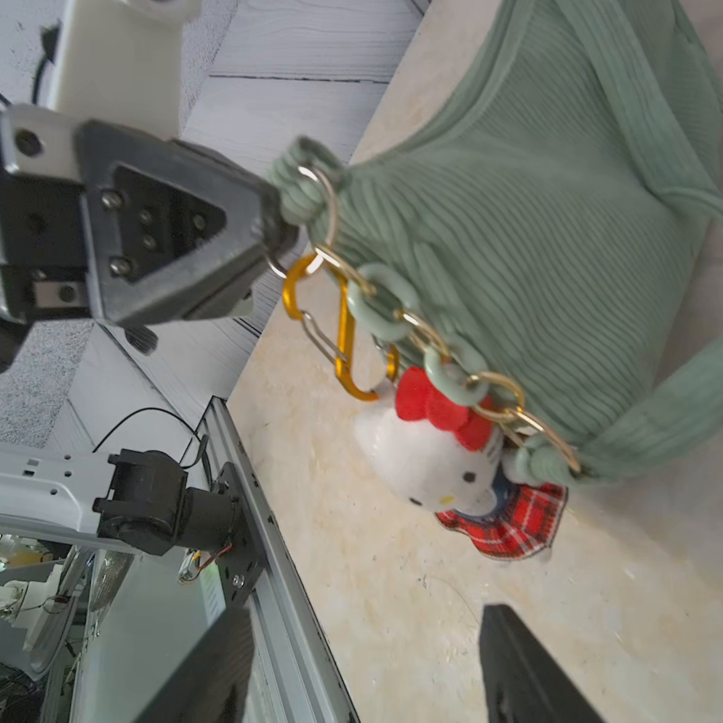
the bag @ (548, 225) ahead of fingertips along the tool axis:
8.8 centimeters.
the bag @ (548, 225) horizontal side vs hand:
Right.
